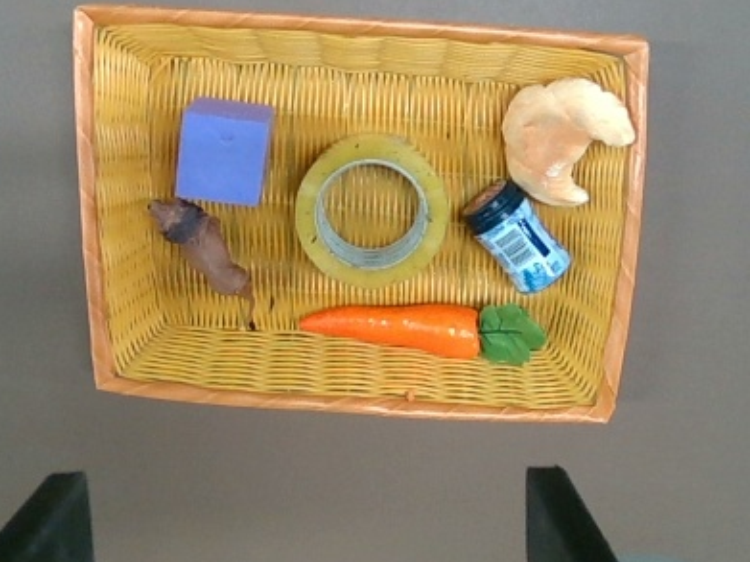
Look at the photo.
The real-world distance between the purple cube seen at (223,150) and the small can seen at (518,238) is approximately 8.8 inches.
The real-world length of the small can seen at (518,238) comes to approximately 3.2 inches.
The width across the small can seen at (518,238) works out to 1.7 inches.
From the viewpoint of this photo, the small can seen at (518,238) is 21.5 inches away.
